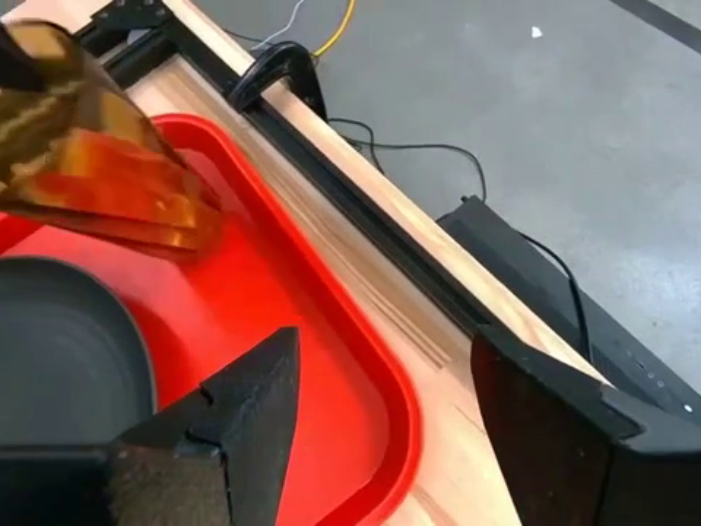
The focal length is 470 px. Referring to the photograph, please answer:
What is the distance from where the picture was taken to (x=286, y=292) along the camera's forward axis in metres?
0.348

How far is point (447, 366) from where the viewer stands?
0.322 m

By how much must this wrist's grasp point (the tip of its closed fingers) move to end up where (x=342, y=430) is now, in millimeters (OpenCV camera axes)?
(-14, 91, 202)

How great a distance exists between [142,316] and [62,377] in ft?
0.220

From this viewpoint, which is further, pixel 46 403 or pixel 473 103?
pixel 473 103

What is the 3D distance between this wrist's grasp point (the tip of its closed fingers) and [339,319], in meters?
0.217

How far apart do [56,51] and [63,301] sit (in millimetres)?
175

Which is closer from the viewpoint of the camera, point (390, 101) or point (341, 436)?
point (341, 436)

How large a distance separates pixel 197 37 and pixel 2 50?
9.26 inches

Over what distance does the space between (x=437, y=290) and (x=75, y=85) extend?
0.808 feet

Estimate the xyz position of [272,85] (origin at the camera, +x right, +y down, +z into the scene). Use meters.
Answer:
(-0.067, -0.152, 0.404)

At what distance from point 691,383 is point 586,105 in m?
0.825

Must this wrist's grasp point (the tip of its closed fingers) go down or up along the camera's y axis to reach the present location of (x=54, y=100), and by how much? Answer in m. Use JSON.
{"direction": "up", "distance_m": 0.102}

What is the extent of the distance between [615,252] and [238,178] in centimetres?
119.3

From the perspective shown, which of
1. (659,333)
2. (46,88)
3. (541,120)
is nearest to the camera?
(46,88)

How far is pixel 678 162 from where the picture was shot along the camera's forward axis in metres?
1.341

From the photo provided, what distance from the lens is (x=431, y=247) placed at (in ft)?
1.117

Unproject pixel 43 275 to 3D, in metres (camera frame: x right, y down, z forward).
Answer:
(-0.222, 0.009, 0.336)

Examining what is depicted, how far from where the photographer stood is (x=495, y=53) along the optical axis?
152.5 centimetres

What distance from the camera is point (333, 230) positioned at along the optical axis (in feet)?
1.197

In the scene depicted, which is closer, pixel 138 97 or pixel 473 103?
pixel 138 97

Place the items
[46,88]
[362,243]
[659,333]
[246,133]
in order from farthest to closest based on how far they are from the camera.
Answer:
[659,333] → [246,133] → [362,243] → [46,88]

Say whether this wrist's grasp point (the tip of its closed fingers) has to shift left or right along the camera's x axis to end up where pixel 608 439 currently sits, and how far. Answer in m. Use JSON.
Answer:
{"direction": "right", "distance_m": 0.024}

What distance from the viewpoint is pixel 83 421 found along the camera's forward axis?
1.050 feet

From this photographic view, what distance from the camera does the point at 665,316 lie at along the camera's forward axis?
1.194m

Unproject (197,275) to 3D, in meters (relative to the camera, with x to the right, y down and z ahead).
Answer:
(-0.116, 0.009, 0.360)

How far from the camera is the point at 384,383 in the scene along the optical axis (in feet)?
1.014
